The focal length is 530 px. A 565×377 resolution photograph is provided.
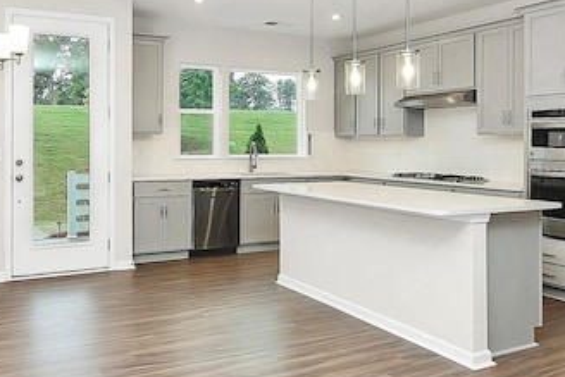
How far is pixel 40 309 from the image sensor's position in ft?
13.1

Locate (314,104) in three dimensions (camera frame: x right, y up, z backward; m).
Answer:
(0.41, 1.18, -7.52)

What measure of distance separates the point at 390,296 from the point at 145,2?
3694mm

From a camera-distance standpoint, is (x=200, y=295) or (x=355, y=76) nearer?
(x=355, y=76)

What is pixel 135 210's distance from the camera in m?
5.58

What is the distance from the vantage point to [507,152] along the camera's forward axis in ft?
19.5

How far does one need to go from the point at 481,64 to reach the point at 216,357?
13.5 feet

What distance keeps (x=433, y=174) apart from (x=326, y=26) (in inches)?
85.9

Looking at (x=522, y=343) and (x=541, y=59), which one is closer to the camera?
(x=522, y=343)

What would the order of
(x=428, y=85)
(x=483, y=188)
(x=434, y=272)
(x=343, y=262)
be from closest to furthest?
(x=434, y=272) < (x=343, y=262) < (x=483, y=188) < (x=428, y=85)

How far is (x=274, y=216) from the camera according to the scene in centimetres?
656

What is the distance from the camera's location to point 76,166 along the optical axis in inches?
198

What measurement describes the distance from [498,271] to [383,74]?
379cm

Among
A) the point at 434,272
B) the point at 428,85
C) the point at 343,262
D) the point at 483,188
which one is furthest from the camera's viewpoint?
the point at 428,85

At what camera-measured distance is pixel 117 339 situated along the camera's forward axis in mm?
3481

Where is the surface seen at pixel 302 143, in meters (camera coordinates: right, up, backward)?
(0.24, 0.63, -7.46)

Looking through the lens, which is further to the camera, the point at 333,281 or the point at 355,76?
the point at 333,281

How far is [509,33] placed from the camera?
5.48m

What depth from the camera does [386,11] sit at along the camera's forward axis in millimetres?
6065

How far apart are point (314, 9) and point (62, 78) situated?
9.17 feet

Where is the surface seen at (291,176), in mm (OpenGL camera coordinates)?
(87, 159, -6626)

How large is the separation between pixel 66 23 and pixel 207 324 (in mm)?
3148

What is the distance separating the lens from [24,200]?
4739 mm
